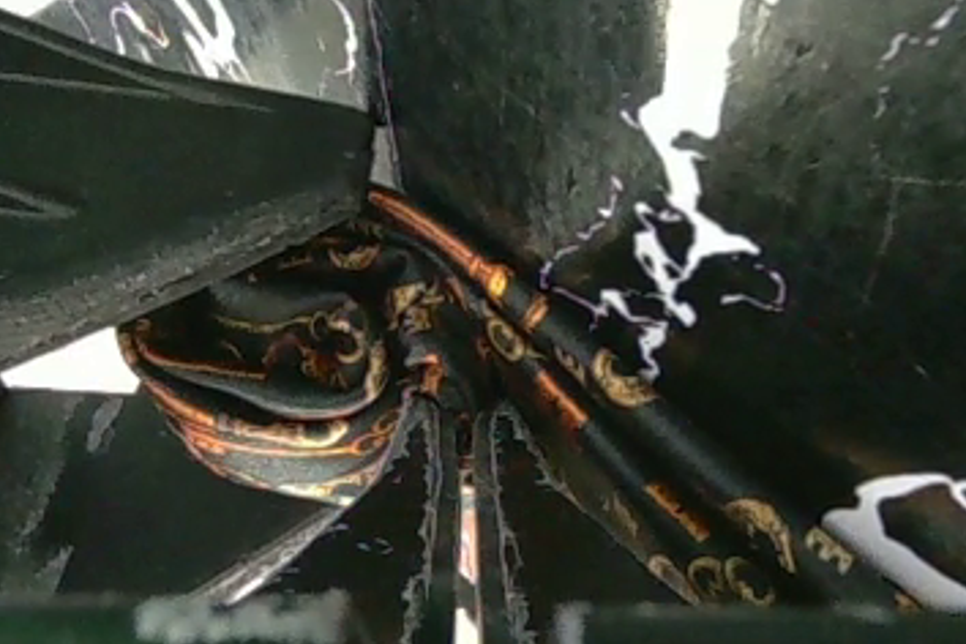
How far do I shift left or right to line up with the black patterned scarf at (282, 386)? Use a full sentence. Centering the tool tip on the black patterned scarf at (282, 386) calls for a sideways translation of 2.3 cm left.
